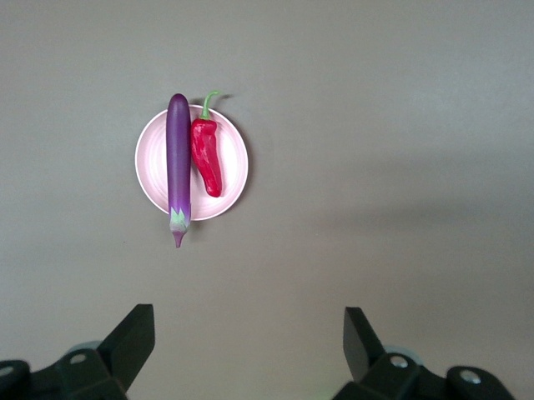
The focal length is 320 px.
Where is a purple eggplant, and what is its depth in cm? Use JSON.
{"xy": [178, 118], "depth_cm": 50.7}
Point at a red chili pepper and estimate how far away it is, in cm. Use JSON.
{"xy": [203, 127], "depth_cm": 52.2}
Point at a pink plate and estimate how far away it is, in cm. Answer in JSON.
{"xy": [151, 157], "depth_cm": 57.6}
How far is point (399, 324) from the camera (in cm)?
61.1
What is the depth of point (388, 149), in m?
0.552
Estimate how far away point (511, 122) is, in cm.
52.9
